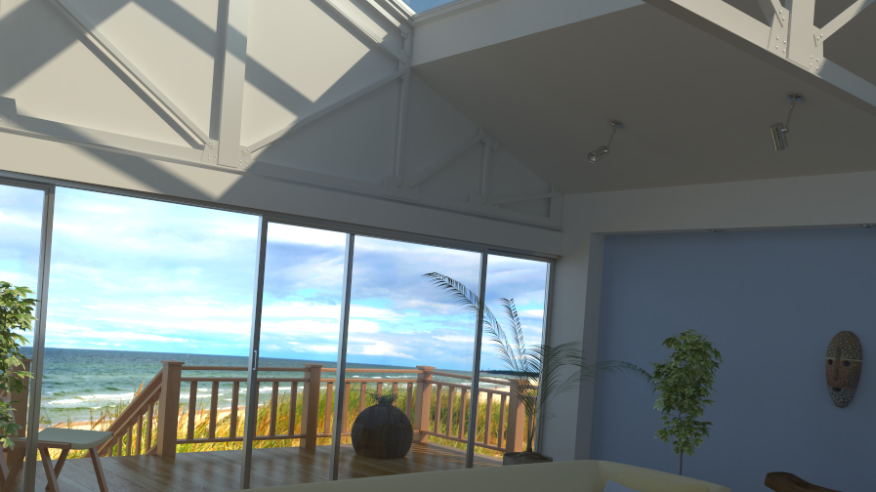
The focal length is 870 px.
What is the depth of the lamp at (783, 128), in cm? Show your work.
Edges: (793, 93), (775, 150)
True size ≈ 36.5 cm
Size in the image = √((793 − 775)² + (150 − 93)²) = 60 px
Depth = focal length × true size ÷ size in the image = 870 × 36.5 ÷ 60 = 529.2 cm
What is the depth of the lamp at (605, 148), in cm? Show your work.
Edges: (620, 121), (591, 162)
True size ≈ 36.6 cm
Size in the image = √((620 − 591)² + (162 − 121)²) = 50 px
Depth = focal length × true size ÷ size in the image = 870 × 36.6 ÷ 50 = 636.8 cm
